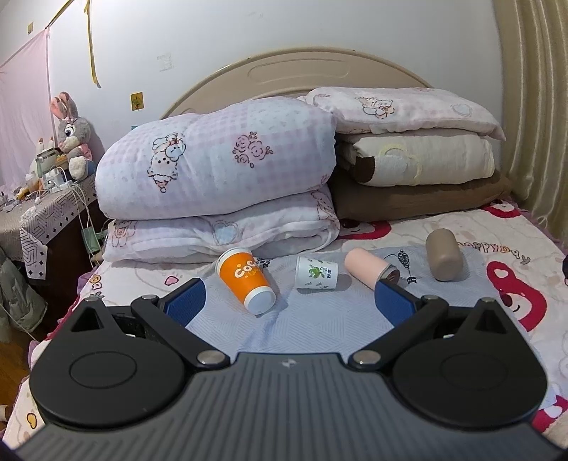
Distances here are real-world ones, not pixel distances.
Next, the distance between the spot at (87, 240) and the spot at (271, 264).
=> The distance is about 106.4 cm.
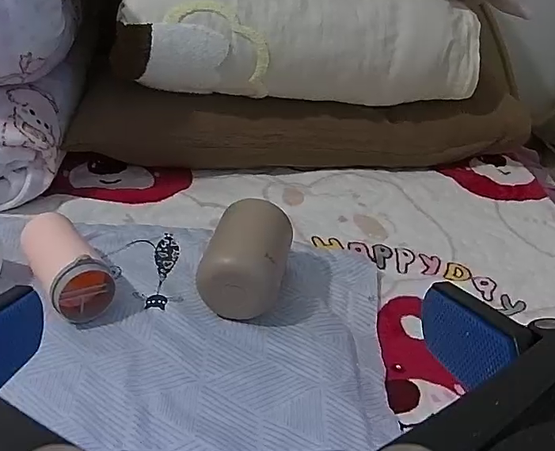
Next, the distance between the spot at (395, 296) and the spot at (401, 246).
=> The distance is about 9.2 cm.
